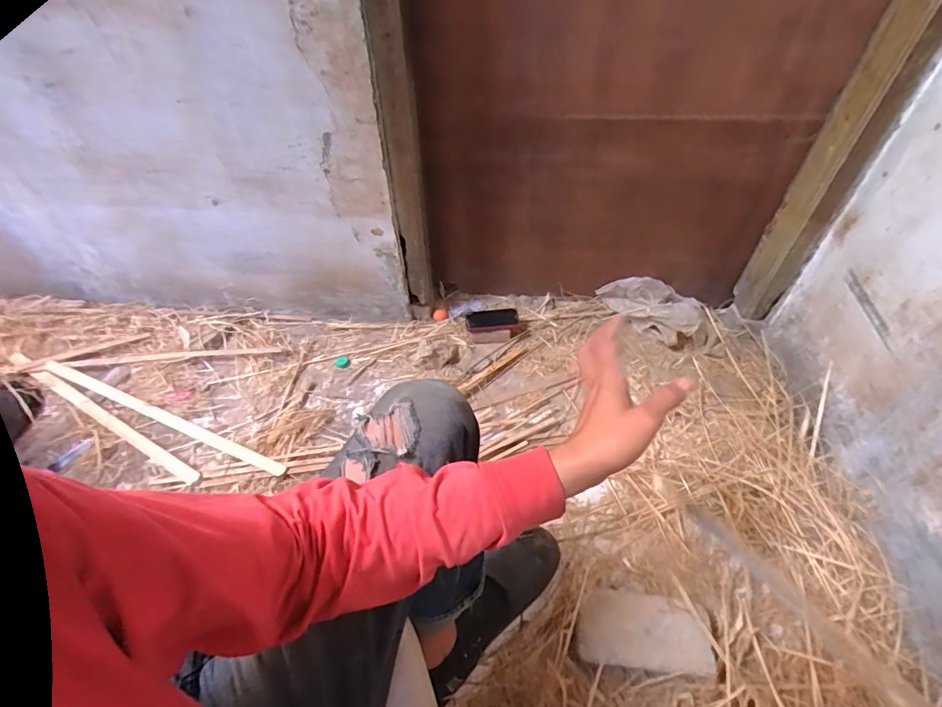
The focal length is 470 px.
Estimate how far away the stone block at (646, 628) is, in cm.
76.5
